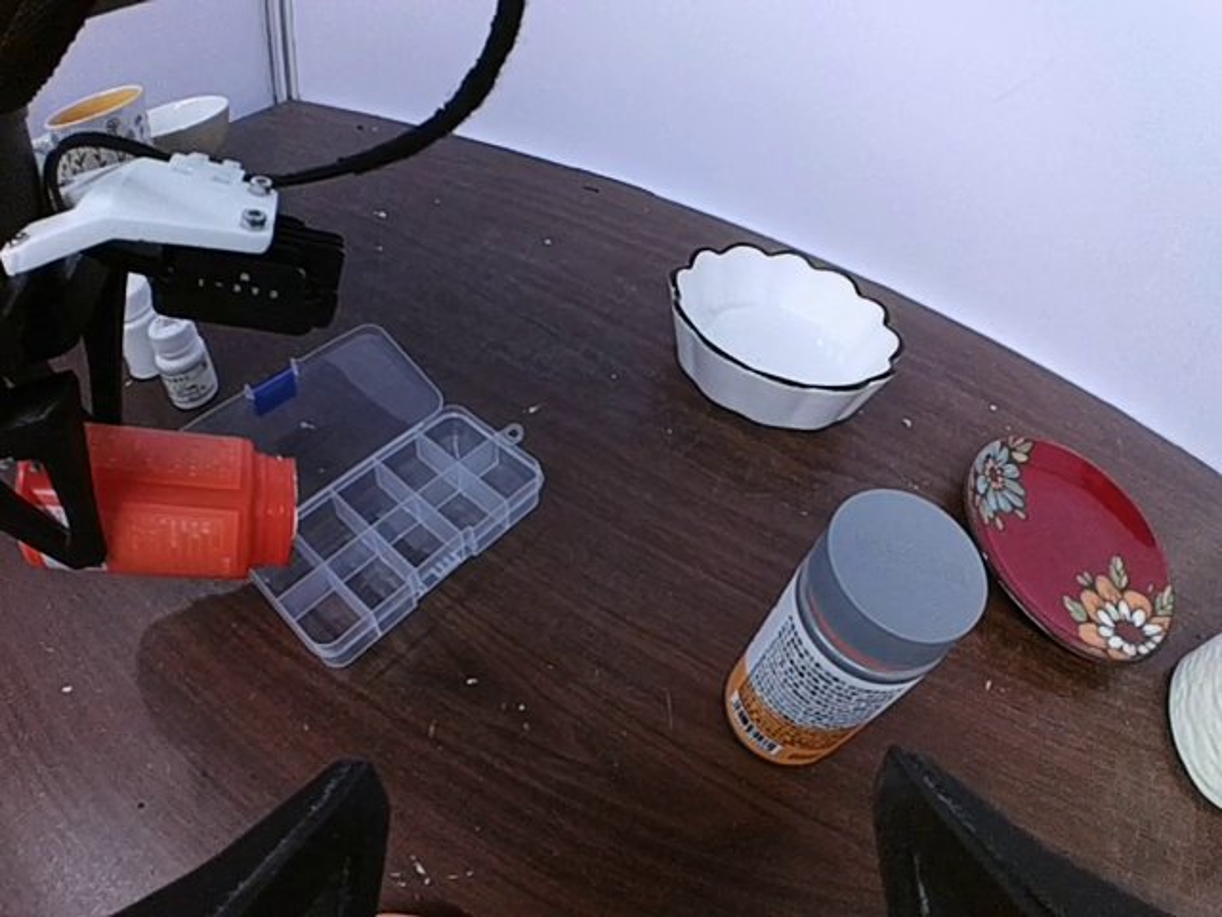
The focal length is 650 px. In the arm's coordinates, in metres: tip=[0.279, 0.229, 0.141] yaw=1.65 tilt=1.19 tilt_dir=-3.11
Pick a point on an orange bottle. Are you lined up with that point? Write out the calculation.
Orange bottle: at (197, 507)
Going straight down, the gripper lands at: (581, 886)
Gap right in the image ~ -0.137 m
Gap up in the image ~ 0.091 m
Image right, in the arm's axes = (cos(yaw), sin(yaw)) = (cos(1.65), sin(1.65)) = (-0.079, 0.997)
Image up, in the arm's axes = (-sin(yaw), cos(yaw)) = (-0.997, -0.079)
Move = gap right * image right + gap up * image up = -0.137 * (-0.079, 0.997) + 0.091 * (-0.997, -0.079) = (-0.080, -0.144) m
Goal = tip + move = (0.279, 0.229) + (-0.080, -0.144) = (0.199, 0.085) m
Length of the move = sqrt((-0.080)**2 + (-0.144)**2) = 0.165 m
Lined up (within 0.02 m)? 0.165 >= 0.02, so no
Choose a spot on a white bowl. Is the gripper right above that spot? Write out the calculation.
White bowl: at (778, 335)
Going straight down, the gripper lands at: (581, 886)
Gap right in the image ~ 0.113 m
Gap up in the image ~ 0.309 m
Image right, in the arm's axes = (cos(yaw), sin(yaw)) = (cos(1.65), sin(1.65)) = (-0.079, 0.997)
Image up, in the arm's axes = (-sin(yaw), cos(yaw)) = (-0.997, -0.079)
Move = gap right * image right + gap up * image up = 0.113 * (-0.079, 0.997) + 0.309 * (-0.997, -0.079) = (-0.317, 0.088) m
Goal = tip + move = (0.279, 0.229) + (-0.317, 0.088) = (-0.038, 0.317) m
Length of the move = sqrt((-0.317)**2 + 0.088**2) = 0.329 m
Lined up (within 0.02 m)? 0.329 >= 0.02, so no
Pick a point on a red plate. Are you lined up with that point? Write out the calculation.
Red plate: at (1062, 535)
Going straight down, the gripper lands at: (581, 886)
Gap right in the image ~ 0.274 m
Gap up in the image ~ 0.162 m
Image right, in the arm's axes = (cos(yaw), sin(yaw)) = (cos(1.65), sin(1.65)) = (-0.079, 0.997)
Image up, in the arm's axes = (-sin(yaw), cos(yaw)) = (-0.997, -0.079)
Move = gap right * image right + gap up * image up = 0.274 * (-0.079, 0.997) + 0.162 * (-0.997, -0.079) = (-0.183, 0.260) m
Goal = tip + move = (0.279, 0.229) + (-0.183, 0.260) = (0.096, 0.489) m
Length of the move = sqrt((-0.183)**2 + 0.260**2) = 0.318 m
Lined up (within 0.02 m)? 0.318 >= 0.02, so no
